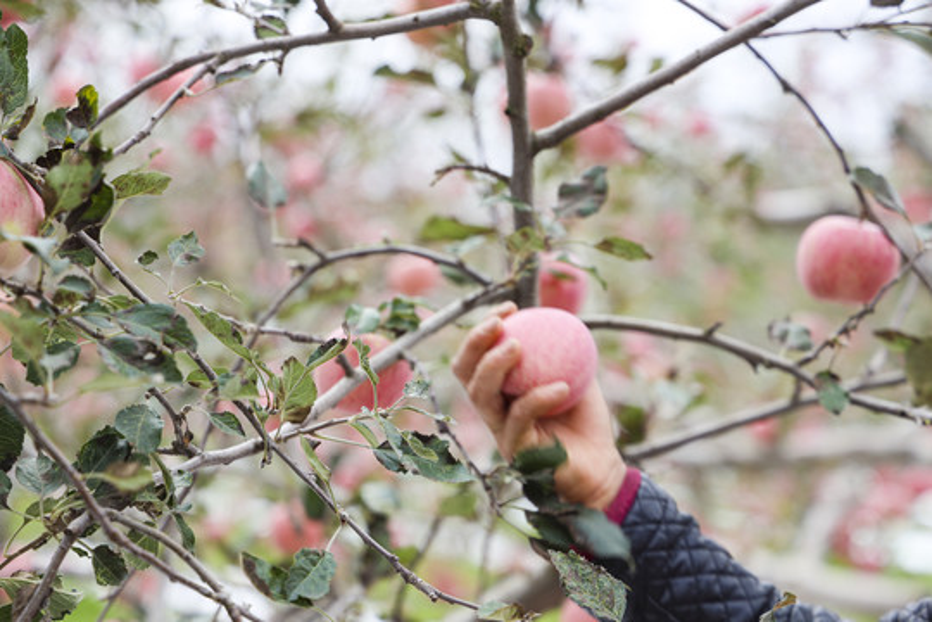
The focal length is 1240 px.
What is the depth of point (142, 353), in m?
0.694
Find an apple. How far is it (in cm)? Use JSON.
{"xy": [549, 353], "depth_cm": 95.1}
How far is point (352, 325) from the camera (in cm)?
94.3
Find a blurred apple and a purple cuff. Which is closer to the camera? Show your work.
Blurred apple: at (844, 260), depth ≈ 120.3 cm
Purple cuff: at (625, 496), depth ≈ 102.2 cm
Comparison: 102.2 < 120.3
Closer to the camera: purple cuff
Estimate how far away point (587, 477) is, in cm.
99.3
